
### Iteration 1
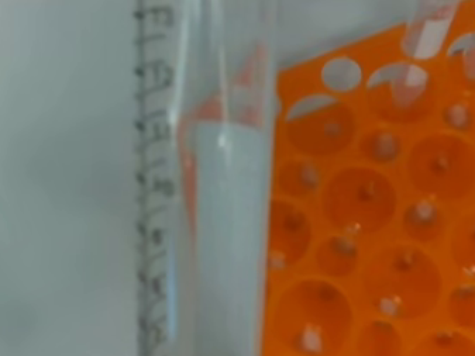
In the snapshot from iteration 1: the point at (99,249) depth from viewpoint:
36.5 centimeters

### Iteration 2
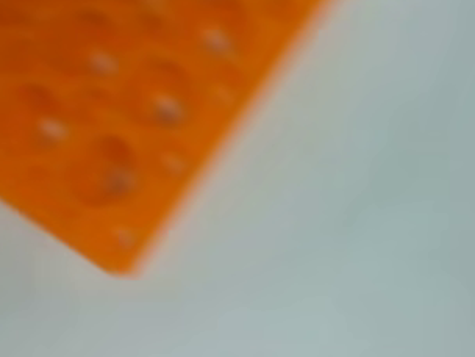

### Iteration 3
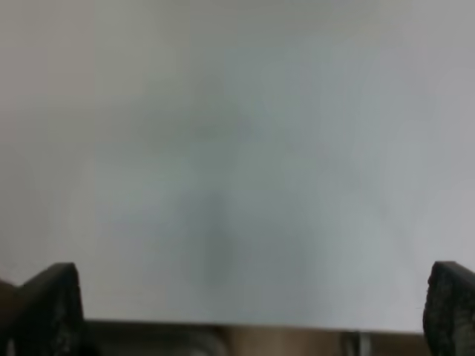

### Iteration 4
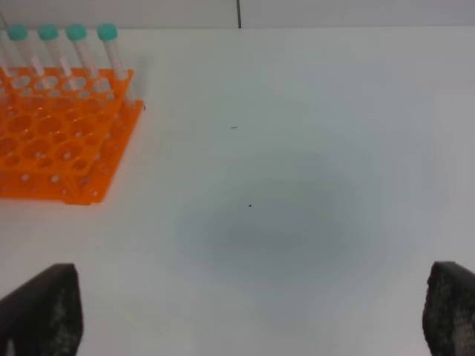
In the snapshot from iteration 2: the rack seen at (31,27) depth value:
35.8 centimeters
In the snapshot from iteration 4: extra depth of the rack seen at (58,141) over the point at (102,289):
7.0 centimeters
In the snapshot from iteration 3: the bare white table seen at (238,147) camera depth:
31.0 centimeters
